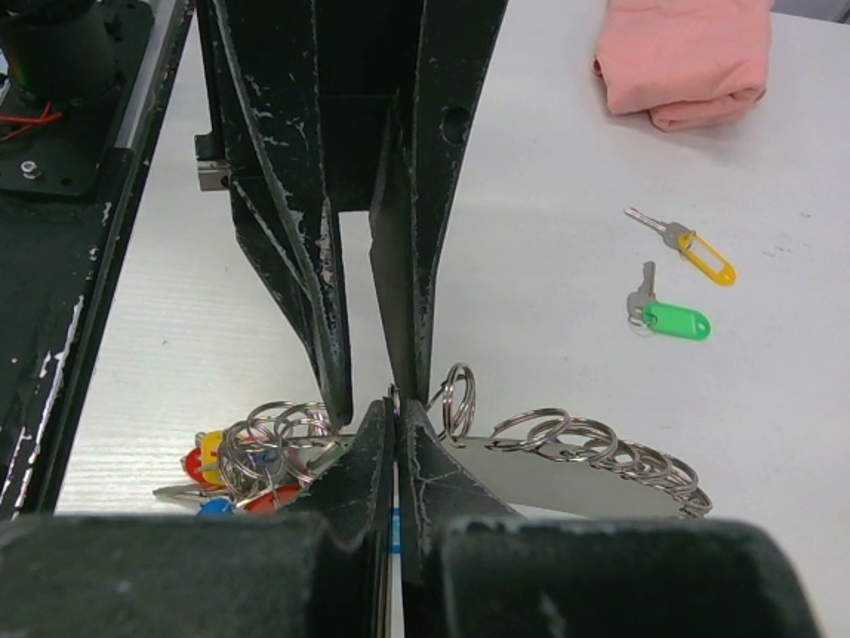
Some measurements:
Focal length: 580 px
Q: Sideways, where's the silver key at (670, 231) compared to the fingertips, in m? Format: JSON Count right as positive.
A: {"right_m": 0.195}
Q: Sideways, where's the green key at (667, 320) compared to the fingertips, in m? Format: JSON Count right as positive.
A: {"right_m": 0.173}
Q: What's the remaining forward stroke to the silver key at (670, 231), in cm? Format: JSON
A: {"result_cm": 24.5}
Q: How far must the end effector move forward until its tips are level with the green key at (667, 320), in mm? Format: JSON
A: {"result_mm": 167}
